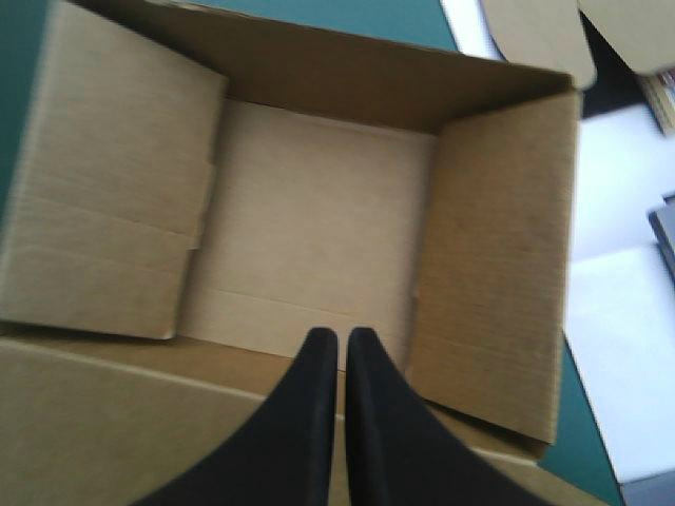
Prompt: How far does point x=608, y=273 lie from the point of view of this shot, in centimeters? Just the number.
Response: 43.0

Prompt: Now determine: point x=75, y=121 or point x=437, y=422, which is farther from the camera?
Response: point x=75, y=121

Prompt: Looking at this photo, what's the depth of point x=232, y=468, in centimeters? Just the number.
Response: 6.6

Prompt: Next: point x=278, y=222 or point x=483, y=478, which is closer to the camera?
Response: point x=483, y=478

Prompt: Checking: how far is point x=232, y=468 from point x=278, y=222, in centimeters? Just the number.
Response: 32.2

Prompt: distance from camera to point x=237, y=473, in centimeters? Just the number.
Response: 6.5

